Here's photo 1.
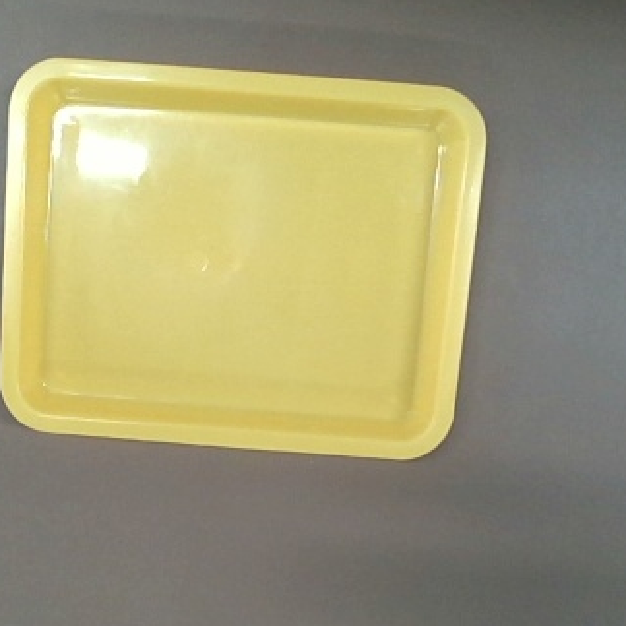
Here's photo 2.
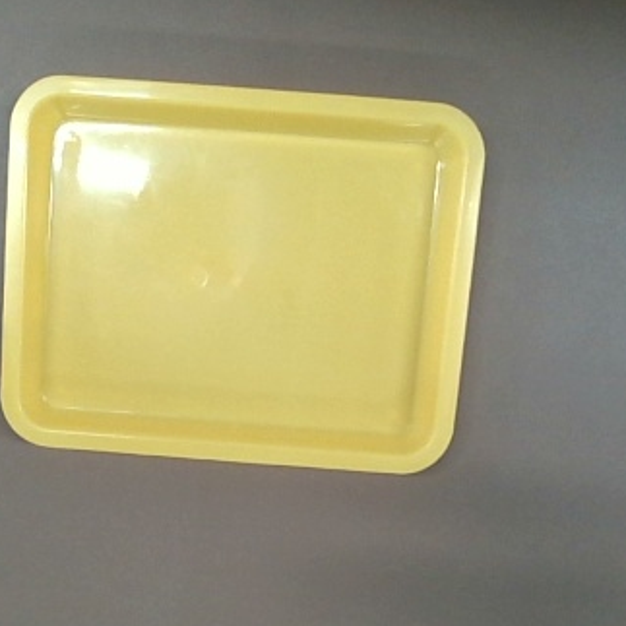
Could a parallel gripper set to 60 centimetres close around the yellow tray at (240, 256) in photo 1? yes
